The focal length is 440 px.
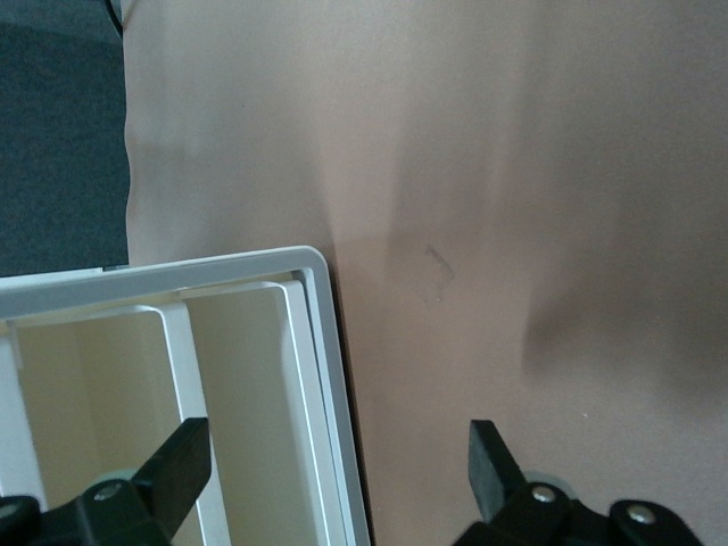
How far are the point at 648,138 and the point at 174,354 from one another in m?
0.21

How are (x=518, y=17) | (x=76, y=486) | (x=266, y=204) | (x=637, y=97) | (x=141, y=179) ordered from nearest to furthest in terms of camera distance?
(x=637, y=97) → (x=518, y=17) → (x=76, y=486) → (x=266, y=204) → (x=141, y=179)

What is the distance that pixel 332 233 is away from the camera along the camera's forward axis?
0.26 meters

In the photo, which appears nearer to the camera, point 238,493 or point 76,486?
point 76,486

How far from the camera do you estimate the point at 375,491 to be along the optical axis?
25.6 cm

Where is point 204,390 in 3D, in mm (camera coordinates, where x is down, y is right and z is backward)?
(57, -82, -220)

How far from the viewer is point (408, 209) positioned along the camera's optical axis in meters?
0.21

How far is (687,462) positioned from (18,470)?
0.761ft

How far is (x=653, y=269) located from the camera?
0.447 feet

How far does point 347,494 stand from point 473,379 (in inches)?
4.68

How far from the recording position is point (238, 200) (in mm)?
336

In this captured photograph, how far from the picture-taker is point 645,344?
0.14m

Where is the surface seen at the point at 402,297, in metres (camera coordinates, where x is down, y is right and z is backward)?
(0.010, 0.017, -0.220)

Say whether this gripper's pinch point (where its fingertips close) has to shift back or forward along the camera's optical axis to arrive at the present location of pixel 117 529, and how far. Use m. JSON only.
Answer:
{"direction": "back", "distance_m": 0.074}

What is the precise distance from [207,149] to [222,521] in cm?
27.9

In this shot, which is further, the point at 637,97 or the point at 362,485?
the point at 362,485

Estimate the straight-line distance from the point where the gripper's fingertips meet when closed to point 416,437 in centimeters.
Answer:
7.3

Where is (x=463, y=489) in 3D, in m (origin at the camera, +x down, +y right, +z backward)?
(0.100, 0.045, -0.206)

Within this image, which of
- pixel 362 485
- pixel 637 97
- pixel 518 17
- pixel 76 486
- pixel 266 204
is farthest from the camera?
pixel 266 204

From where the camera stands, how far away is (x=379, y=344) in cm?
23.7

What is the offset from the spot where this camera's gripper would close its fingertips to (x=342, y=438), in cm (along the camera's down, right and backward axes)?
(3.2, -0.4, -9.4)

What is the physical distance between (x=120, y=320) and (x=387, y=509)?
175mm

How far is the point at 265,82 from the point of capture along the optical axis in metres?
0.29

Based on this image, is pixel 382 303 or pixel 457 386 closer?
pixel 457 386

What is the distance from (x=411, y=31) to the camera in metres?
0.19

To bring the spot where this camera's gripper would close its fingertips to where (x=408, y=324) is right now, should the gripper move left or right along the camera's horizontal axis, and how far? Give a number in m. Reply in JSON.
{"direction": "right", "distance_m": 0.031}

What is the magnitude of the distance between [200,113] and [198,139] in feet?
0.07
